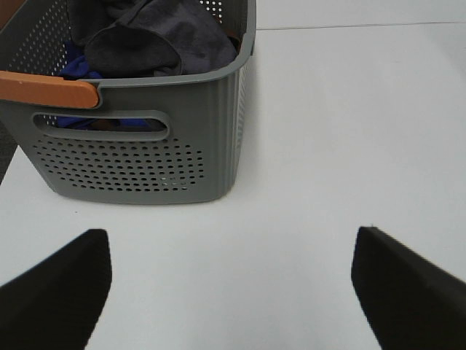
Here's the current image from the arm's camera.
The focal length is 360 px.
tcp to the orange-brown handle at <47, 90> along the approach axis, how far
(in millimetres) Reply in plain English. The gripper's remaining advance to be level with the orange-brown handle at <47, 90> is 184 mm.
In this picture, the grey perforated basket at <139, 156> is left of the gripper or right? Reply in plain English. Relative to my fingers, the grey perforated basket at <139, 156> is on my left.
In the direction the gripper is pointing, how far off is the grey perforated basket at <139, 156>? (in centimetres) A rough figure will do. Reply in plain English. The approach-axis offset between the TCP and the grey perforated basket at <139, 156> is 23 cm.
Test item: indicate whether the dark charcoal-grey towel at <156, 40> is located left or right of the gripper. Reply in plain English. The dark charcoal-grey towel at <156, 40> is positioned to the gripper's left.
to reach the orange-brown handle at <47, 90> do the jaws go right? No
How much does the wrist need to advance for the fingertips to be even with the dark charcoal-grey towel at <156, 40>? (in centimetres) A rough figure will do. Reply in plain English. The fingertips would come level with the dark charcoal-grey towel at <156, 40> after a forward move of 35 cm.
